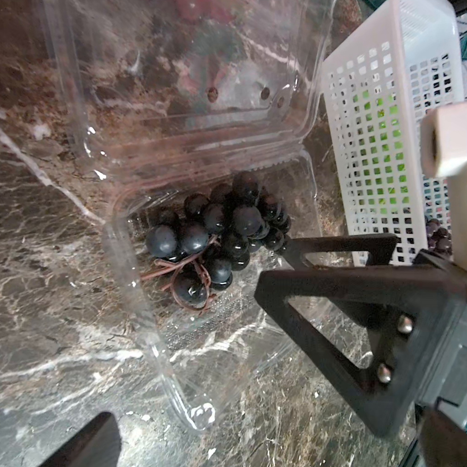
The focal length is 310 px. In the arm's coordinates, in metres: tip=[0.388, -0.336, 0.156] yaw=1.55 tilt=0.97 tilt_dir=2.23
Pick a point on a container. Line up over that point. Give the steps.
Container: pixel (187, 65)
Spot straight below the gripper: (95, 354)
Offset right in the image ~ 0.053 m
Offset up in the image ~ 0.191 m
Image right, in the arm's axes = (cos(yaw), sin(yaw)) = (cos(1.55), sin(1.55)) = (0.021, 1.000)
Image up, in the arm's axes = (-sin(yaw), cos(yaw)) = (-1.000, 0.021)
Move = offset right * image right + offset up * image up = 0.053 * (0.021, 1.000) + 0.191 * (-1.000, 0.021) = (-0.190, 0.057) m
New position = tip + move = (0.388, -0.336) + (-0.190, 0.057) = (0.198, -0.279) m
Distance to move = sqrt((-0.190)**2 + 0.057**2) = 0.198 m
Lined up already (within 0.02 m)? 0.198 >= 0.02, so no
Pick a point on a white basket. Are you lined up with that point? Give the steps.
White basket: pixel (392, 72)
Spot straight below the gripper: (95, 354)
Offset right in the image ~ 0.211 m
Offset up in the image ~ 0.221 m
Image right, in the arm's axes = (cos(yaw), sin(yaw)) = (cos(1.55), sin(1.55)) = (0.021, 1.000)
Image up, in the arm's axes = (-sin(yaw), cos(yaw)) = (-1.000, 0.021)
Move = offset right * image right + offset up * image up = 0.211 * (0.021, 1.000) + 0.221 * (-1.000, 0.021) = (-0.217, 0.216) m
New position = tip + move = (0.388, -0.336) + (-0.217, 0.216) = (0.171, -0.120) m
Distance to move = sqrt((-0.217)**2 + 0.216**2) = 0.306 m
Lined up (within 0.02 m)? 0.306 >= 0.02, so no
